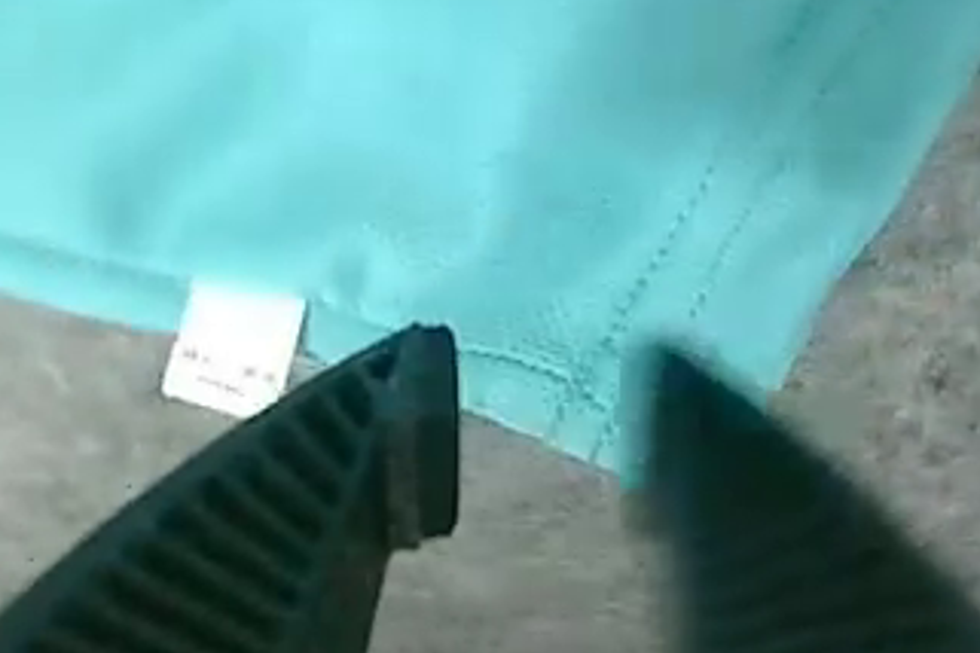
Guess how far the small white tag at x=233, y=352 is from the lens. 198 mm
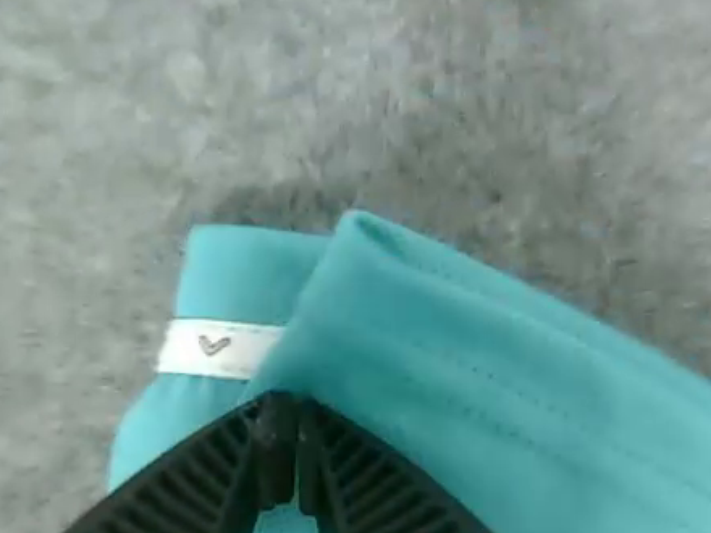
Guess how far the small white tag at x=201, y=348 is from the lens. 138 mm
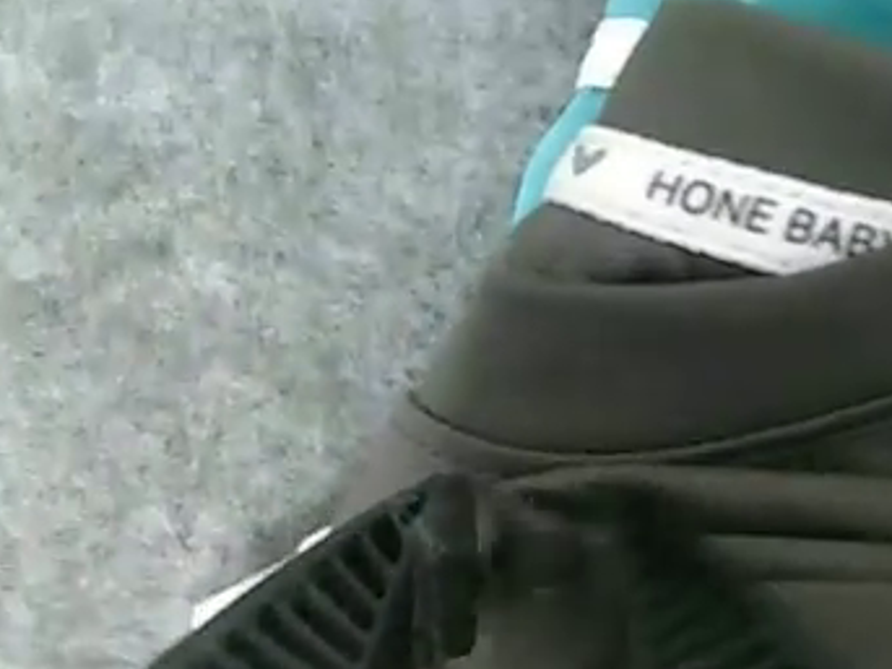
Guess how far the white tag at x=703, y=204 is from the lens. 116 mm
